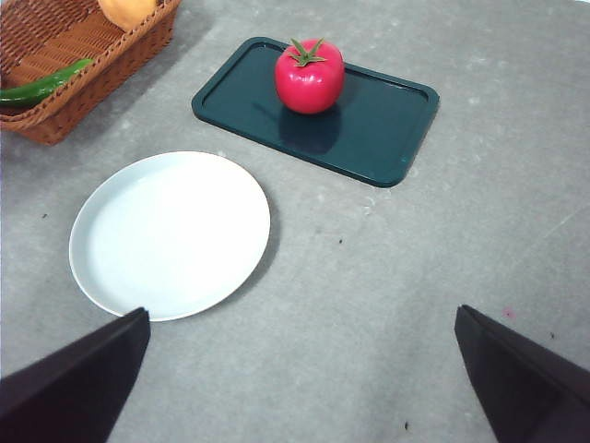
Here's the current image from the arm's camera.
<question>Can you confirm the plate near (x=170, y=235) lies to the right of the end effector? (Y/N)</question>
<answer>N</answer>
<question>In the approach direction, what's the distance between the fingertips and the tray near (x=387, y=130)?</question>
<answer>approx. 375 mm</answer>
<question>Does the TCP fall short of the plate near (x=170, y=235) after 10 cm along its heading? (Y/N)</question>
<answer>Y</answer>
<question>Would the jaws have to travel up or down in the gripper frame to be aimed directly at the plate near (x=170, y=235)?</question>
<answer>down</answer>
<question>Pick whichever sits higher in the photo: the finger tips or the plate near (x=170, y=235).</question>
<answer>the plate near (x=170, y=235)</answer>
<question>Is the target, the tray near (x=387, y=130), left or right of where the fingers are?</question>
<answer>right</answer>
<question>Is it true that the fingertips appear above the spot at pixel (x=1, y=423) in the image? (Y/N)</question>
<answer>Y</answer>
